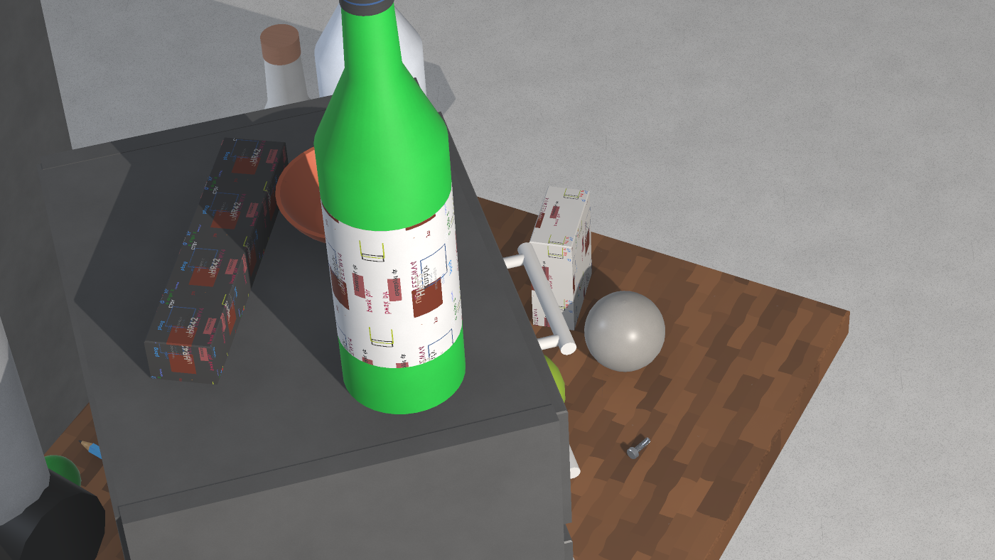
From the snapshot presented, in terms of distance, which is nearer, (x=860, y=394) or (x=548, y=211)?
(x=548, y=211)

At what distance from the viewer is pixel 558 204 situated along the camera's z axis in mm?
2039

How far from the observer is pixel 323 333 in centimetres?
153.4

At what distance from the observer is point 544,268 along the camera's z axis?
2023 mm

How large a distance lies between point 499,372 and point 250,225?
0.631 ft

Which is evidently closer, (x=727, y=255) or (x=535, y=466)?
(x=535, y=466)

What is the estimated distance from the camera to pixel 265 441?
4.818 feet

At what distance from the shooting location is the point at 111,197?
1638mm

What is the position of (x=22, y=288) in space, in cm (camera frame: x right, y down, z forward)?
(-47.5, 0.9, 244.5)

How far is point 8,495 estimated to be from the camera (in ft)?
5.396

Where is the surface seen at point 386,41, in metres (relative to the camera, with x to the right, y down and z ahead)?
(-0.060, -0.129, 1.318)

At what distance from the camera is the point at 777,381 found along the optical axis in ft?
6.600

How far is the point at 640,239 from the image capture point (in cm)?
323.8

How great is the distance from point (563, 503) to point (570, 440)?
0.421m

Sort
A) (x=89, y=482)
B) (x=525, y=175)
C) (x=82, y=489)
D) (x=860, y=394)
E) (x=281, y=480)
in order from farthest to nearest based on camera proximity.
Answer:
(x=525, y=175) > (x=860, y=394) > (x=89, y=482) > (x=82, y=489) > (x=281, y=480)

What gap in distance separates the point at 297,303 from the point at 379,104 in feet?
0.829

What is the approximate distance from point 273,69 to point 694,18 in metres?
1.761
